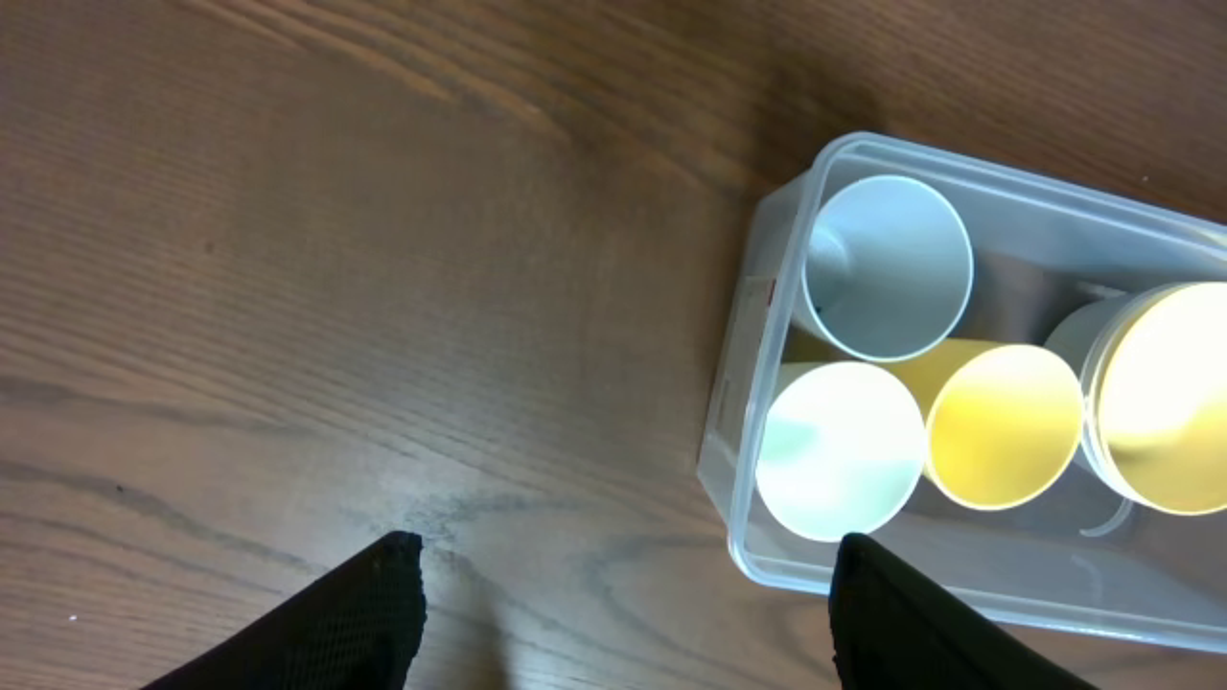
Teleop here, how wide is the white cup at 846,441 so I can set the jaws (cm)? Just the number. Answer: 7
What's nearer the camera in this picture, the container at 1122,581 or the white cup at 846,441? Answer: white cup
